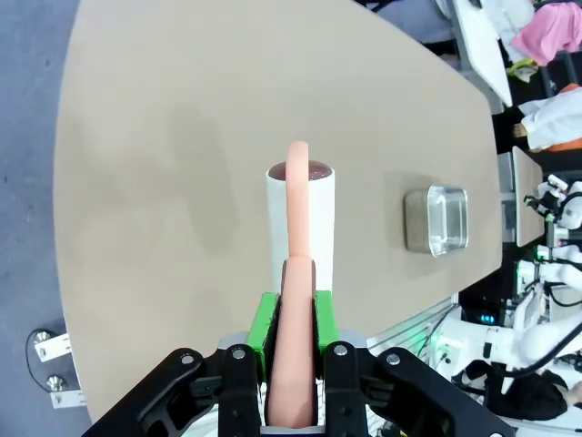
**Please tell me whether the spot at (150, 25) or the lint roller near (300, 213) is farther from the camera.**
The spot at (150, 25) is the farther one.

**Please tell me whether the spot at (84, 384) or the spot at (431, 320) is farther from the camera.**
The spot at (431, 320) is the farther one.

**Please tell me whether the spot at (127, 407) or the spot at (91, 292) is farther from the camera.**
The spot at (91, 292) is the farther one.

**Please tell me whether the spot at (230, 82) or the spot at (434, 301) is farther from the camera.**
The spot at (434, 301) is the farther one.

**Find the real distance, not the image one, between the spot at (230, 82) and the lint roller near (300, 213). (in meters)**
roughly 0.256m

